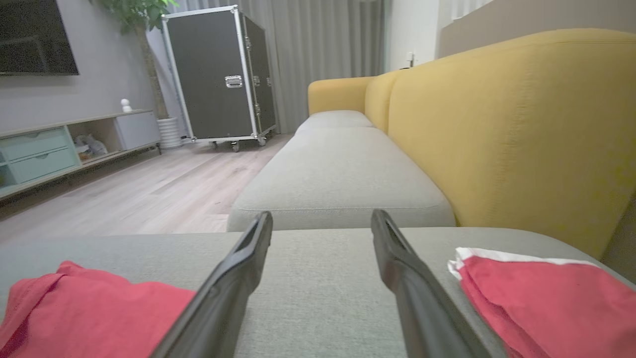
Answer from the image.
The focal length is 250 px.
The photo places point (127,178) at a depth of 2.00 m.
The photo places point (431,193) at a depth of 0.60 m.
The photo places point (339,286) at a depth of 0.27 m.
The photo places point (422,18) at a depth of 1.69 m.
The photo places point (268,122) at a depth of 2.96 m.
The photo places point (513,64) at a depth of 0.43 m.
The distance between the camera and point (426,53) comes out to 1.63 m.
